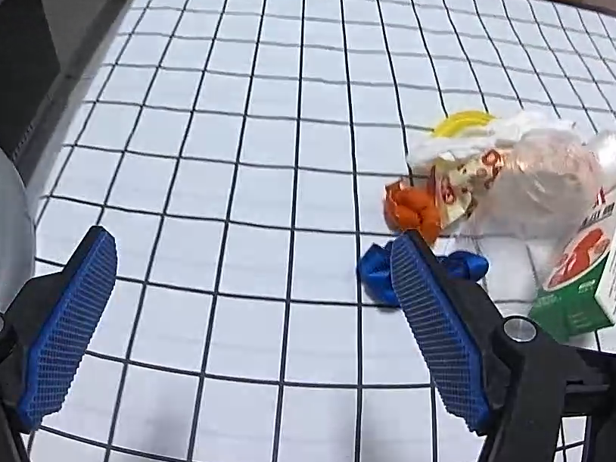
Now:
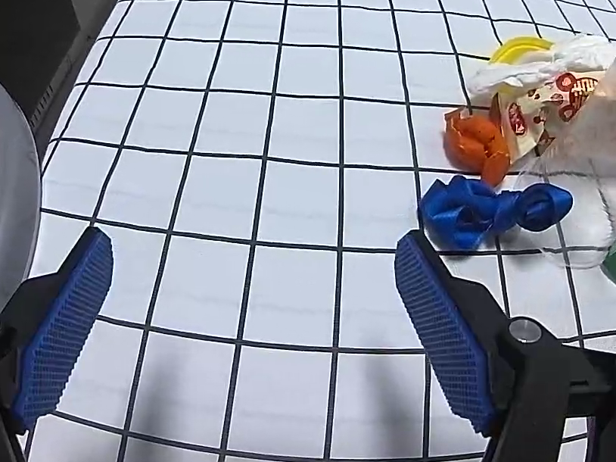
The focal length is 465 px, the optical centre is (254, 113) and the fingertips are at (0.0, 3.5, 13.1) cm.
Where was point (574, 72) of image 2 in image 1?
[500, 149]
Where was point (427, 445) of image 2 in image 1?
out of view
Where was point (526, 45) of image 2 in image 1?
[468, 118]
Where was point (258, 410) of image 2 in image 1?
[224, 431]
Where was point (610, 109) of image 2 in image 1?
[533, 182]
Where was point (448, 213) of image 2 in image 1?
[381, 273]
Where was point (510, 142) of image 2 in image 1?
[441, 210]
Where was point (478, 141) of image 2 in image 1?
[412, 210]
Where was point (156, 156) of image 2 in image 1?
[134, 216]
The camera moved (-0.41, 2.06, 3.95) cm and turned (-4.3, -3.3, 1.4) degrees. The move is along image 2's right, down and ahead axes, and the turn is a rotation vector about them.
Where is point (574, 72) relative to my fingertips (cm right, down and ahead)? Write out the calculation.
Match in image 1: (500, 149)
Lens distortion: too large to triangulate
Estimated depth: about 19.7 cm
Right of the camera: about 16.4 cm
Down from the camera: about -2.1 cm
Offset = (right, down, depth) - fingertips = (16.4, -2.1, 19.7) - (0.0, 3.5, 13.1) = (16.4, -5.6, 6.6) cm
If I closed now, would that point be between the fingertips? no
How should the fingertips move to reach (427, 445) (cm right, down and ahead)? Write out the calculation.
Match in image 1: out of view, so can't triangulate
Estimated depth: about 13.6 cm
Right of the camera: about 6.7 cm
Down from the camera: about 12.8 cm
Offset = (right, down, depth) - fingertips = (6.7, 12.8, 13.6) - (0.0, 3.5, 13.1) = (6.7, 9.3, 0.5) cm
If I closed now, would that point be between the fingertips? no
